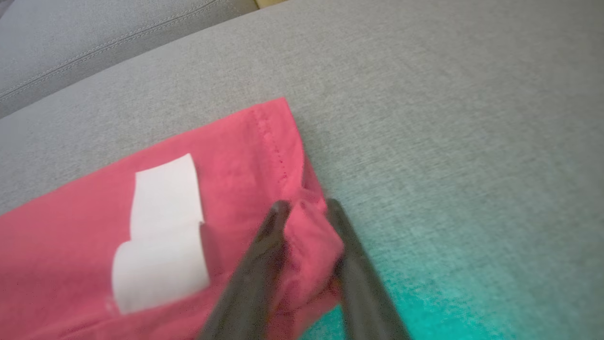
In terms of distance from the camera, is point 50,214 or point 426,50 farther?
point 426,50

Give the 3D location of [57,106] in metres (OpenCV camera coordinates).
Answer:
(-0.204, -0.053, 0.193)

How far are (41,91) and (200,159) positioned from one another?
0.431m

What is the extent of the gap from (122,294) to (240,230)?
46mm

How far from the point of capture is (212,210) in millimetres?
96

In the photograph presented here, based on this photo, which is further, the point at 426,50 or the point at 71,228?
the point at 426,50

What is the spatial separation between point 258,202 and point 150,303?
0.052 meters

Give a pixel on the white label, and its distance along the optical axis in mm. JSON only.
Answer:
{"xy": [163, 227], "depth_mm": 94}

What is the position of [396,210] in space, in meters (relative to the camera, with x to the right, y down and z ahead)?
(0.038, 0.016, 0.094)

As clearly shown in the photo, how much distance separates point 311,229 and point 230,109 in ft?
0.312

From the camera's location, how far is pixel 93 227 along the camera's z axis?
100 millimetres

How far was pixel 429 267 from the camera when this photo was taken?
8.2cm

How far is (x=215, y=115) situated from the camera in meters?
0.139

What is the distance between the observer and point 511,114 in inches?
4.41

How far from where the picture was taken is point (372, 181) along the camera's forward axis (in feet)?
0.337

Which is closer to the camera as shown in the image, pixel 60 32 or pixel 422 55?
pixel 422 55

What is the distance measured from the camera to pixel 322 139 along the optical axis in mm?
119

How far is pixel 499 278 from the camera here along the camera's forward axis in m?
0.076
